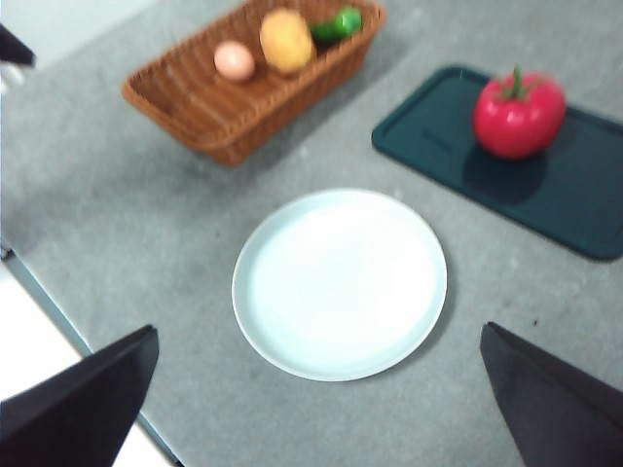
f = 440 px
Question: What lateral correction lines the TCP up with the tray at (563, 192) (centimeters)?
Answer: 22.4 cm right

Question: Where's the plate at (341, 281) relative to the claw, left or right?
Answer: right

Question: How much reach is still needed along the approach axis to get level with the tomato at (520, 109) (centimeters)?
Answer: 29.9 cm

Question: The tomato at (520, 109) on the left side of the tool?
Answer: no

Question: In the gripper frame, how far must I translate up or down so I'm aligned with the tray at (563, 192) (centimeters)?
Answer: 4.0 cm down

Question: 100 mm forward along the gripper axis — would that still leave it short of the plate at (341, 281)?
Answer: yes

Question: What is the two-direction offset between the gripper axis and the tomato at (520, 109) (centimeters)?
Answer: 17.8 cm right and 3.2 cm up

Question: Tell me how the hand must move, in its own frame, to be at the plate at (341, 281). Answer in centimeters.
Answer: 1.9 cm right, 11.1 cm down and 24.5 cm forward

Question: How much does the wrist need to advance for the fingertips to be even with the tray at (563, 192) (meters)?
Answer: 0.288 m

